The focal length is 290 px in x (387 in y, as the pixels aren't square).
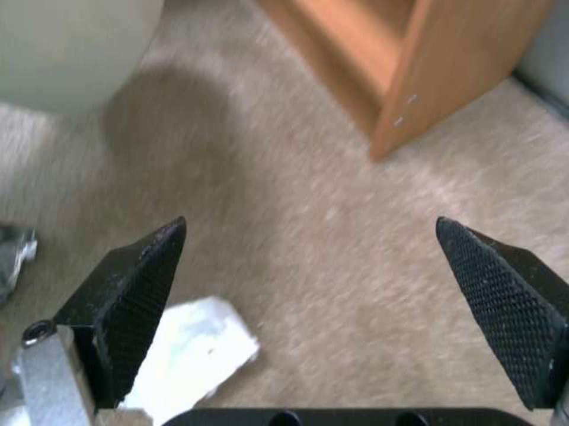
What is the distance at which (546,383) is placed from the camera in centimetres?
7.2

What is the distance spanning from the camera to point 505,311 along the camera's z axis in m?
0.083

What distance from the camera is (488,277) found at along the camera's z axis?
90 millimetres

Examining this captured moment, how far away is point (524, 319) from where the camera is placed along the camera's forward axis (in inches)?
3.01

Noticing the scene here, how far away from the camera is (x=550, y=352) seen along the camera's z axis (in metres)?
0.070

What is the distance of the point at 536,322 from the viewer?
0.240 ft

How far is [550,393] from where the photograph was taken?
0.237ft
